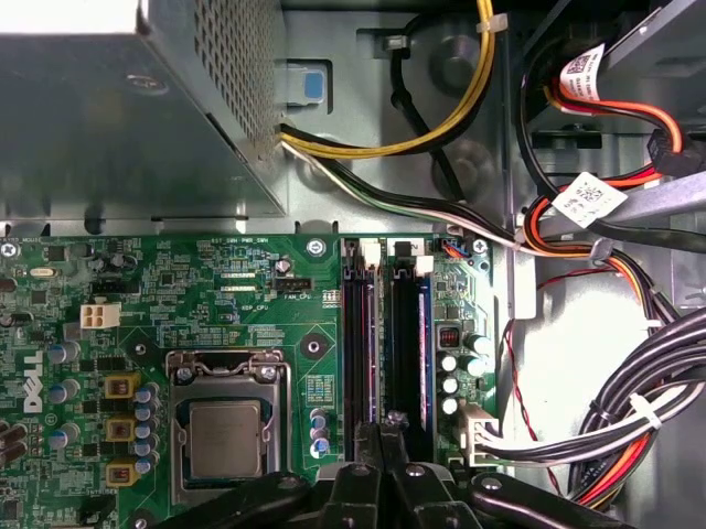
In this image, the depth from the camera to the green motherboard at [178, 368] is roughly 18.7 cm.
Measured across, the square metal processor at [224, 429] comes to 3.0 cm.
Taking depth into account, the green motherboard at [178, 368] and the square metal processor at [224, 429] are 3.3 cm apart.
